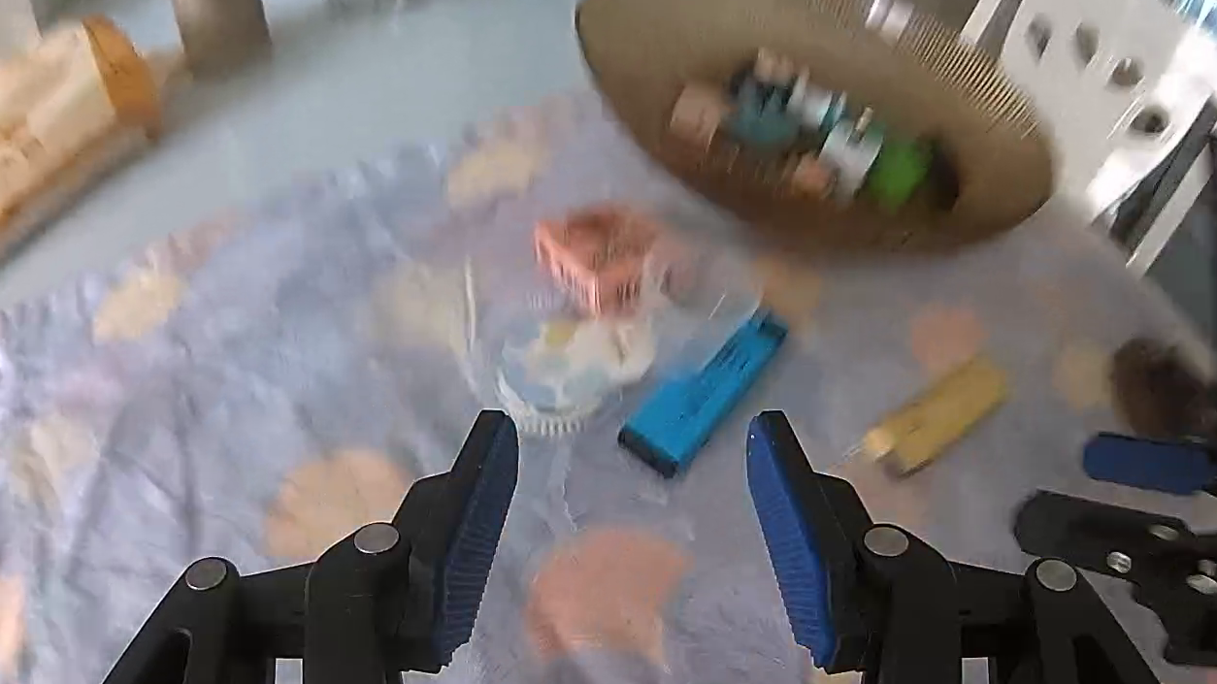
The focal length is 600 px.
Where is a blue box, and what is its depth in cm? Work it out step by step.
Position in the image: (707, 382)
Edge pixels: (683, 368), (734, 408)
Size in pixels = √((734 - 683)² + (408 - 368)²) = 65 px
Actual size ≈ 2.4 cm
Distance = focal length × actual size / size in pixels = 600 × 2.4 / 65 = 22.2 cm
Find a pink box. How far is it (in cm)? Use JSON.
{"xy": [600, 251], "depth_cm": 22.9}
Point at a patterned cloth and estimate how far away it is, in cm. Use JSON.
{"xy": [148, 547], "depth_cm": 14.3}
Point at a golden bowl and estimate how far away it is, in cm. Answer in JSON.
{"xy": [973, 111], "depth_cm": 31.9}
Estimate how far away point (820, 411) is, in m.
0.221
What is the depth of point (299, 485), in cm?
17.4
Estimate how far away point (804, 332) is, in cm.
24.7
